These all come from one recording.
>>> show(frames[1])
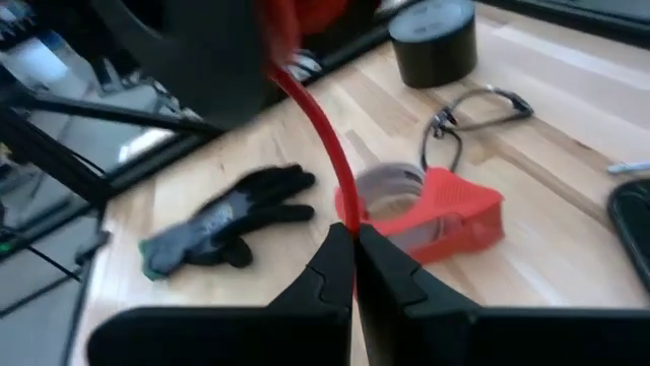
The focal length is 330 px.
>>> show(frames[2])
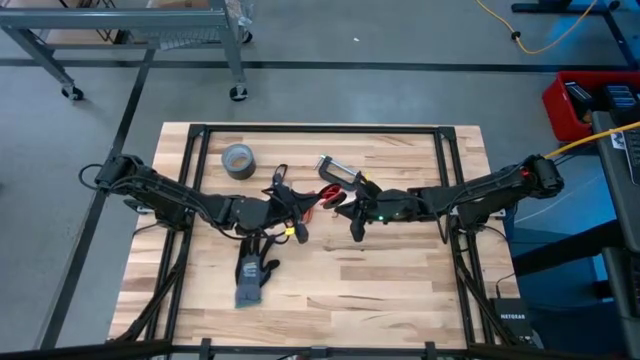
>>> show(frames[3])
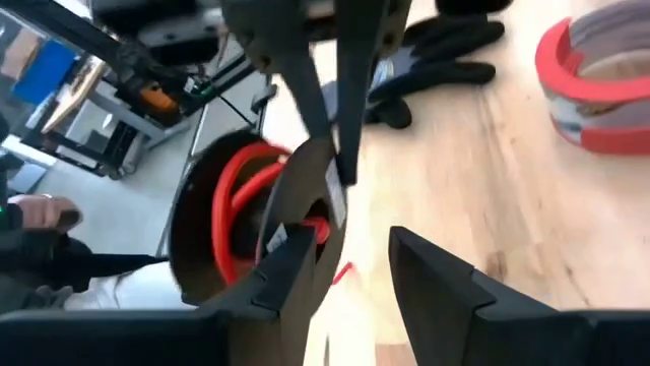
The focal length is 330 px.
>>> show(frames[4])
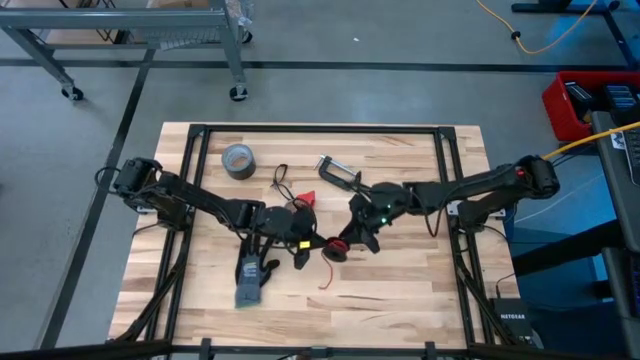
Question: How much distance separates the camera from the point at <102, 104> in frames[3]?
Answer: 2.737 metres.

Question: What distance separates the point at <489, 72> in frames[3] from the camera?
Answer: 0.291 metres.

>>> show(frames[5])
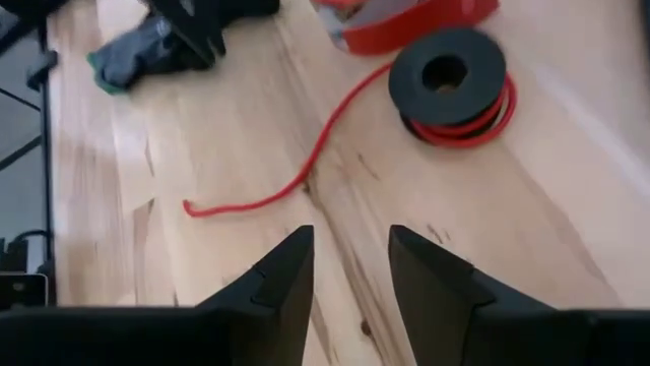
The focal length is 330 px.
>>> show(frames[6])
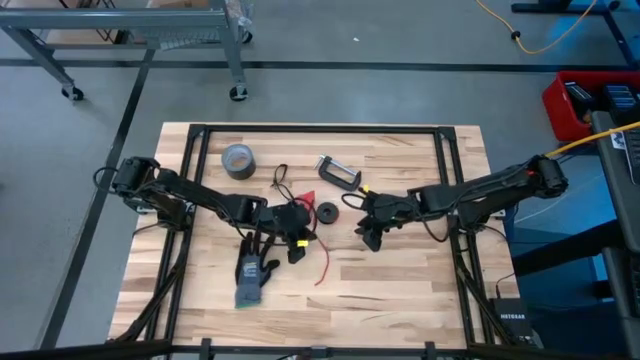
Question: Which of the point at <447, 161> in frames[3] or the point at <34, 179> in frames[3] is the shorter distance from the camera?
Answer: The point at <447, 161> in frames[3].

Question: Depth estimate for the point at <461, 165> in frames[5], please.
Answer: 0.212 metres.

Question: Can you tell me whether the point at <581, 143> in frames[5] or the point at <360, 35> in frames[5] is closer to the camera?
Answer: The point at <581, 143> in frames[5].

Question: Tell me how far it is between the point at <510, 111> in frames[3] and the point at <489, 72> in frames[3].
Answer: 0.043 metres.

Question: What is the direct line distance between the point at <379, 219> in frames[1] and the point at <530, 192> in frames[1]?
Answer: 0.138 metres.

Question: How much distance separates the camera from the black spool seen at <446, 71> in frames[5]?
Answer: 0.208 metres.

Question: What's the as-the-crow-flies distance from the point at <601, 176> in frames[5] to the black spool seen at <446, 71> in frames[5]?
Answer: 0.106 metres.

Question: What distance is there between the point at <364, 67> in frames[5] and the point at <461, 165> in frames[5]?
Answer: 0.108 metres.

